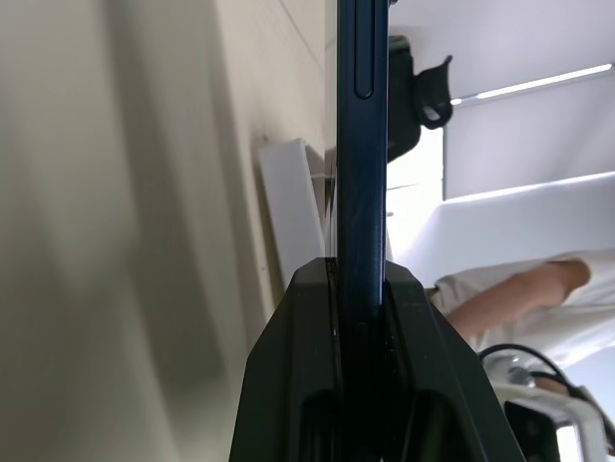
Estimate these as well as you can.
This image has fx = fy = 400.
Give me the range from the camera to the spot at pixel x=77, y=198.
The depth is 92 mm.
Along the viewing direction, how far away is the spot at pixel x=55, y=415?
It's roughly 79 mm from the lens.
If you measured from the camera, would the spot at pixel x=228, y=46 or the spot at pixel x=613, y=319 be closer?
The spot at pixel x=228, y=46 is closer to the camera.
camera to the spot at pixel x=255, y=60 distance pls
Roughly 219 mm.
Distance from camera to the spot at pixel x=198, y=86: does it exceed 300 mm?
no
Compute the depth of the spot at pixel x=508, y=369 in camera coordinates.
Its depth is about 292 mm.
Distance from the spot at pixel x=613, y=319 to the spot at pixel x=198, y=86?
Roughly 1085 mm in a straight line.
